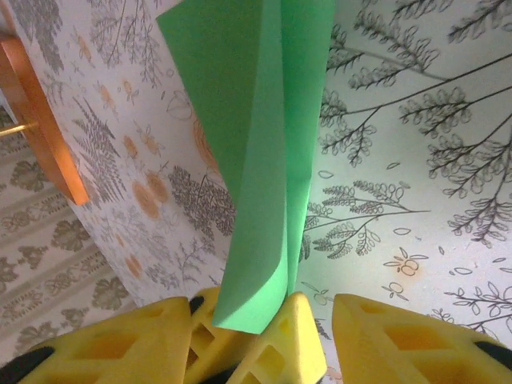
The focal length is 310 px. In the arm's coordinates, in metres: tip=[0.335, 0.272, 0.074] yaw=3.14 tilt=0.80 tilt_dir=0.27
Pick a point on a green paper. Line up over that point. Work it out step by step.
Green paper: pixel (228, 44)
Spot straight below the gripper: (363, 215)
Gap right in the image ≈ -0.060 m
Gap up in the image ≈ 0.060 m
Image right, in the arm's axes = (cos(yaw), sin(yaw)) = (cos(3.14), sin(3.14)) = (-1.000, 0.002)
Image up, in the arm's axes = (-sin(yaw), cos(yaw)) = (-0.002, -1.000)
Move = gap right * image right + gap up * image up = -0.060 * (-1.000, 0.002) + 0.060 * (-0.002, -1.000) = (0.060, -0.060) m
New position = tip + move = (0.335, 0.272) + (0.060, -0.060) = (0.395, 0.212) m
Distance to move = sqrt(0.060^2 + (-0.060)^2) = 0.085 m
Lined up before the move (within 0.02 m)? 0.085 >= 0.02, so no
